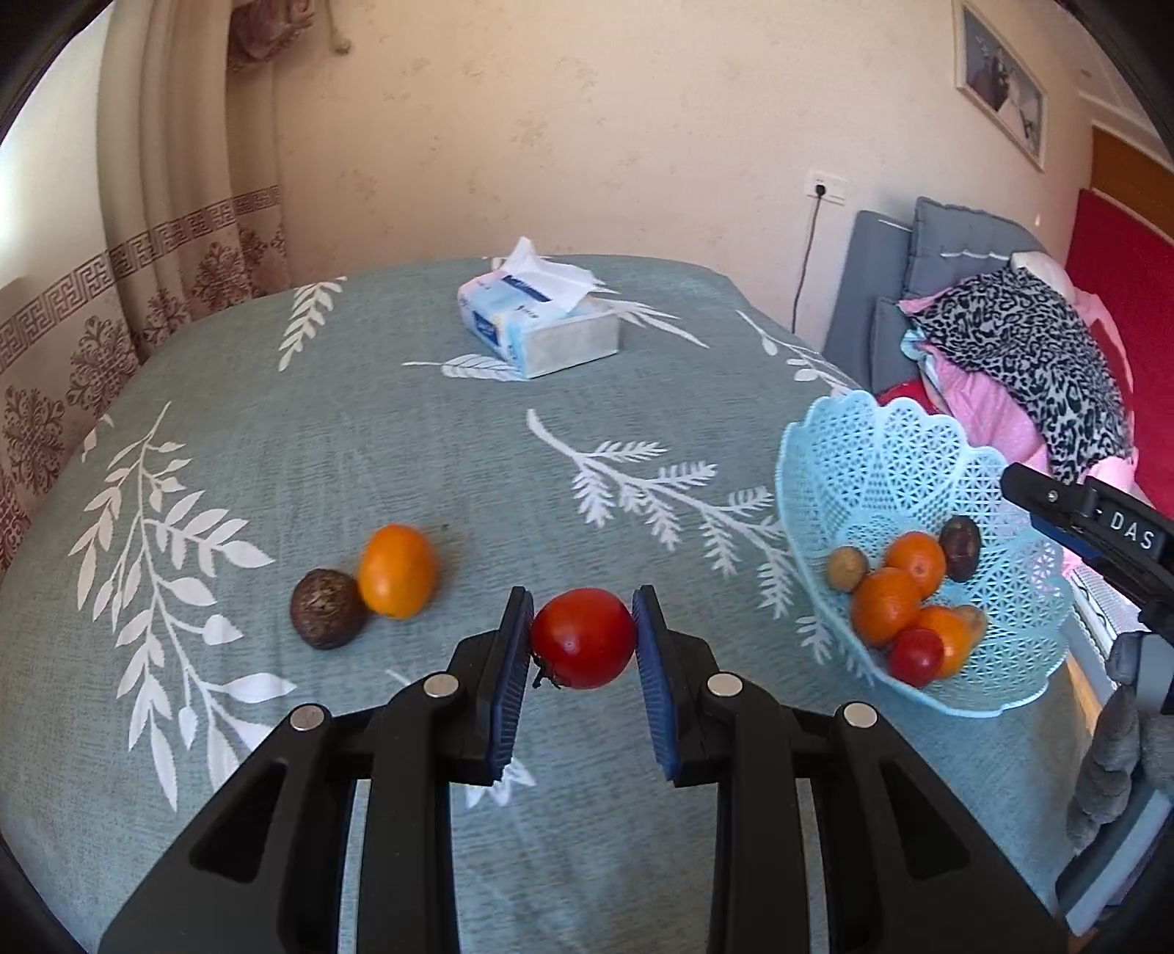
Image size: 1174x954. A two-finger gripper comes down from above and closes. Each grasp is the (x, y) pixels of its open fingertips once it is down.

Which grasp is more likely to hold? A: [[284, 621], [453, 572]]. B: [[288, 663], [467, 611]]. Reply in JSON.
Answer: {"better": "A", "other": "slips"}

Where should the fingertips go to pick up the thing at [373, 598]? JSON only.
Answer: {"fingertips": [[285, 633], [445, 555]]}

